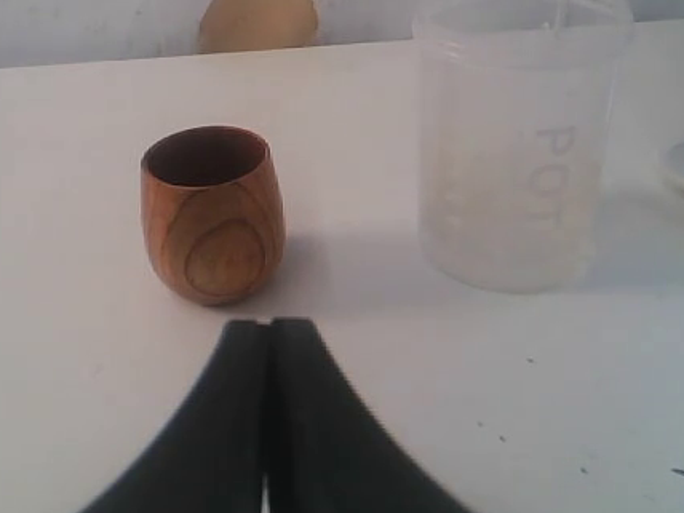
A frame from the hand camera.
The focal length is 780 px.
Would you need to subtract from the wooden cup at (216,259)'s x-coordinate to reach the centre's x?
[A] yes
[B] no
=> B
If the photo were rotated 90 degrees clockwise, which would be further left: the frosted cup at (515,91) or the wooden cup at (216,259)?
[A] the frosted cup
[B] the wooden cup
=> B
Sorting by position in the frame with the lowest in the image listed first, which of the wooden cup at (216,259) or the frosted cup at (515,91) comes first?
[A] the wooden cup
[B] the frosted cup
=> A
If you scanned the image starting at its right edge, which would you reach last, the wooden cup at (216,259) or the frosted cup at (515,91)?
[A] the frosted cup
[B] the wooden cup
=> B
